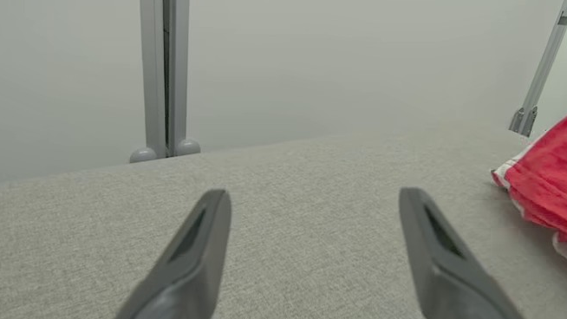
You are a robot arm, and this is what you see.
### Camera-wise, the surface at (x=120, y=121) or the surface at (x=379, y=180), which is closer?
That would be the surface at (x=379, y=180).

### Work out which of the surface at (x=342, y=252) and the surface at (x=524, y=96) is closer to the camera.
Going with the surface at (x=342, y=252).

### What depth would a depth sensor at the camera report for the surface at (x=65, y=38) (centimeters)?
Estimated at 53.8 cm.

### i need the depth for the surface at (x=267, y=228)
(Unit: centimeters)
29.1 cm from the camera.

